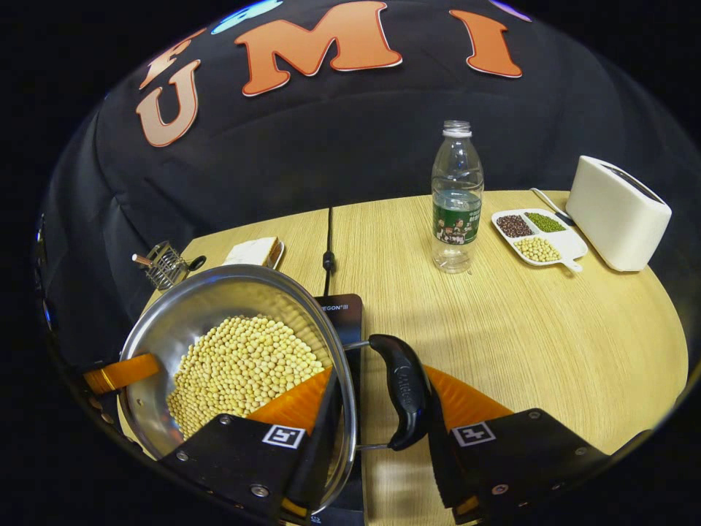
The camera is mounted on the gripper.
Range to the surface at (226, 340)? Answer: 8.4 inches.
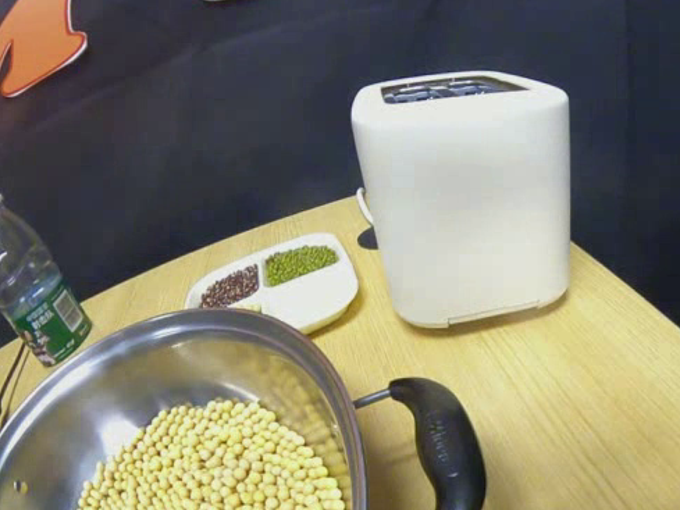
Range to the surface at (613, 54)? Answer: 23.5 inches.
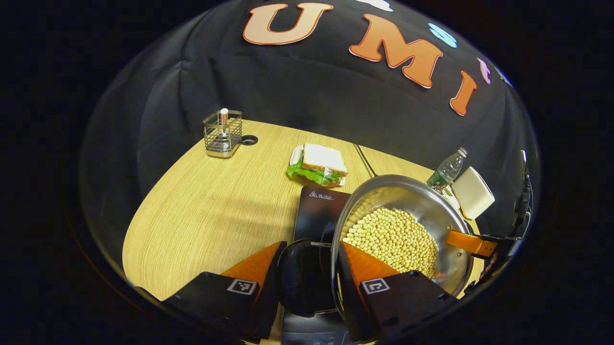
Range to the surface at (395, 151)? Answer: 27.5 inches.
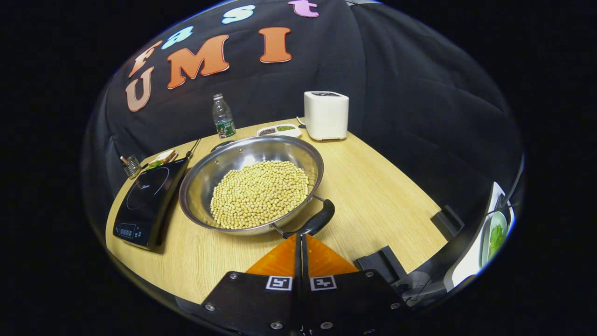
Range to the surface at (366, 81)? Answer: 29.4 inches.
